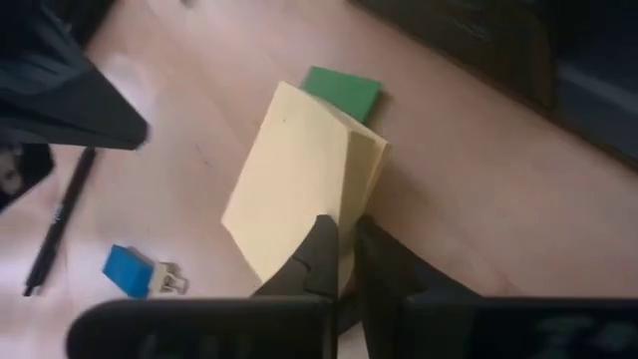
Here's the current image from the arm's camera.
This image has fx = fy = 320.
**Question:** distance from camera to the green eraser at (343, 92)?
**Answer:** 5.9 inches

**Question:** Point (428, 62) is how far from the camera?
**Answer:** 5.3 inches

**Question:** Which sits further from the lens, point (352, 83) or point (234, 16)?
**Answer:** Point (234, 16)

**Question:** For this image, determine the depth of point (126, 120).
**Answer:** 5.4 inches

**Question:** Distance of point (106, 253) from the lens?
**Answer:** 9.3 inches

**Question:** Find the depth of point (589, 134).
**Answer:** 3.7 inches

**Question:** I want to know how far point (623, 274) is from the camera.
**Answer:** 3.3 inches

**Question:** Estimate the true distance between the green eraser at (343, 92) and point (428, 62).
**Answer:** 1.5 inches

